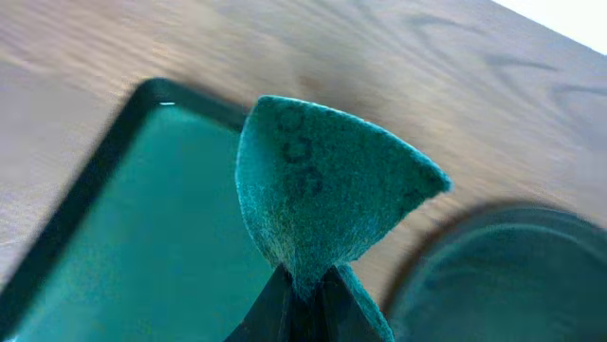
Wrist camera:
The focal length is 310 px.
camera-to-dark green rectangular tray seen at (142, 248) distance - 26.0 cm
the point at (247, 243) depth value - 27.6 cm
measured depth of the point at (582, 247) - 32.9 cm
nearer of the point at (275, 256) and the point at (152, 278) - The point at (275, 256)
